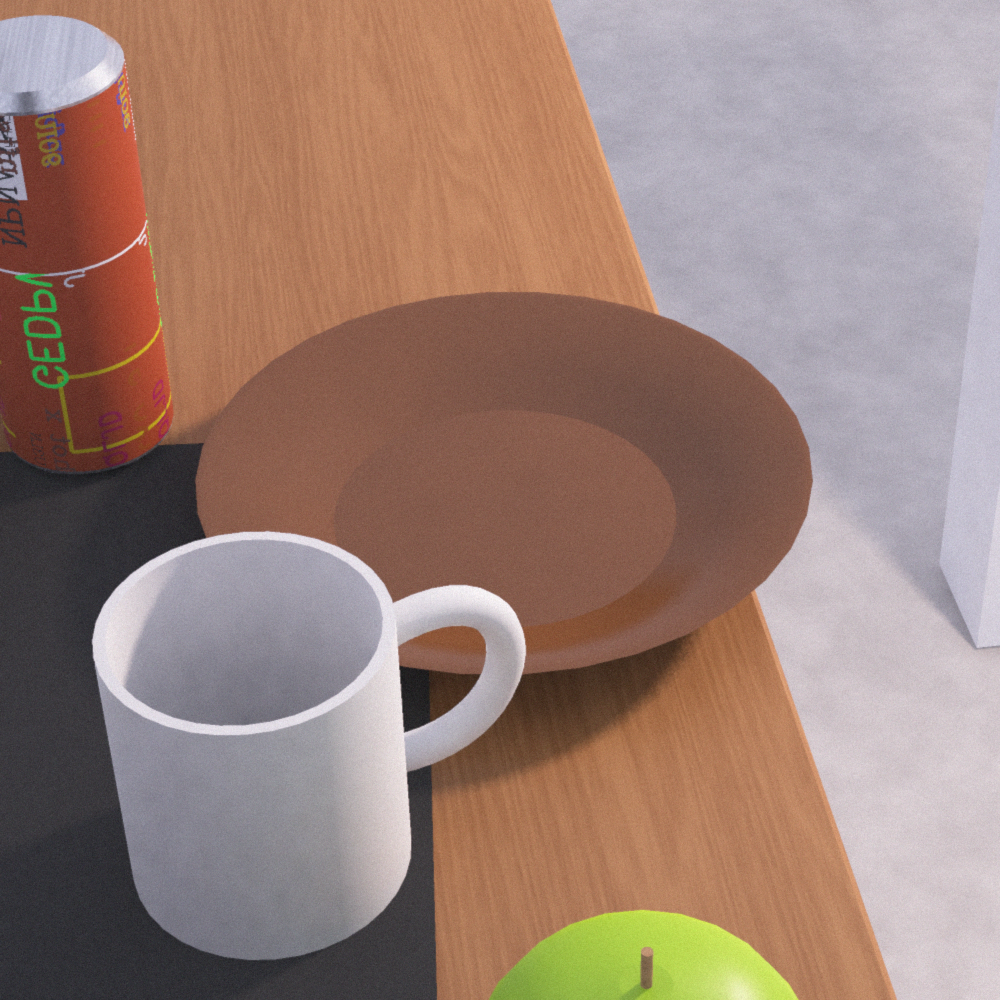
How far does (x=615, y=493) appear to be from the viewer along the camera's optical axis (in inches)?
27.94

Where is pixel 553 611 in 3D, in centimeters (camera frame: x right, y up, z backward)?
(1.5, -3.2, -66.9)

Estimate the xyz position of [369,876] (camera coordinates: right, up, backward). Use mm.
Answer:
(-32, -92, -577)

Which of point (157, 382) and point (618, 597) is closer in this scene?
point (618, 597)

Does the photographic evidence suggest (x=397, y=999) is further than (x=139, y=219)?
No

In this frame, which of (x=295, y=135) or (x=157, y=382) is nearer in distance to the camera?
(x=157, y=382)

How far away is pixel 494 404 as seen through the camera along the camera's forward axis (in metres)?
0.744

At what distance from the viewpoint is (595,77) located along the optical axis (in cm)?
276.0

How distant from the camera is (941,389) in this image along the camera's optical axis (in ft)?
7.442

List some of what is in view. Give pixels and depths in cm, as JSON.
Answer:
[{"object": "plate", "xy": [522, 468], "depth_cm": 72.0}]

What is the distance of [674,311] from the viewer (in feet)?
7.815

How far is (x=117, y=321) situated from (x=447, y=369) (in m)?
0.111

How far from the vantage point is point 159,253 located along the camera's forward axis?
827 millimetres

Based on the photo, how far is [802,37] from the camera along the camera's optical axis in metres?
2.824

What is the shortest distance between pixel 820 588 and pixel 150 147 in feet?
4.105

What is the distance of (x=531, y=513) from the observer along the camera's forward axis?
0.703m

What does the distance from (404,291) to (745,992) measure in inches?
14.72

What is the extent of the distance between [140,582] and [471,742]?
9.8 centimetres
